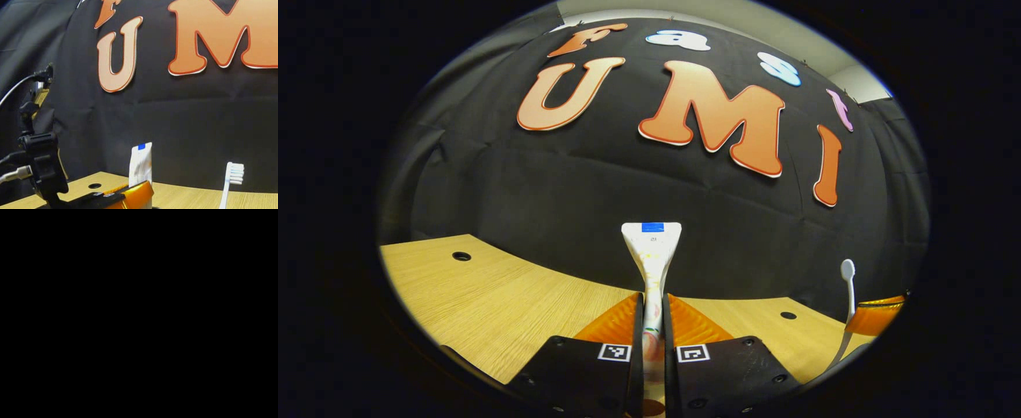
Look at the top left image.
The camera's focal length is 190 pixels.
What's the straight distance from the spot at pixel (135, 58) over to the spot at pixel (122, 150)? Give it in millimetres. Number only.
384
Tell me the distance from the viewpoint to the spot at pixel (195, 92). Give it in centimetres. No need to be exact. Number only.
47
